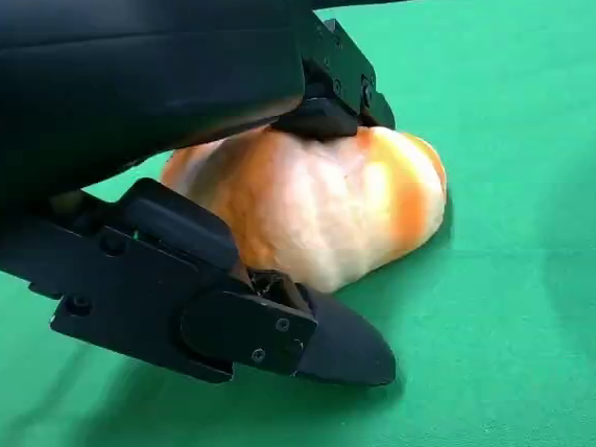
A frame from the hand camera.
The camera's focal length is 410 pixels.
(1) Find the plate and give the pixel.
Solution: No plate in view, so I can't say.
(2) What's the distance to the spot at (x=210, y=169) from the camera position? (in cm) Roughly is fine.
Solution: Depth: 12 centimetres.
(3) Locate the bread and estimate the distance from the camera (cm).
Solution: (x=328, y=206), 12 centimetres
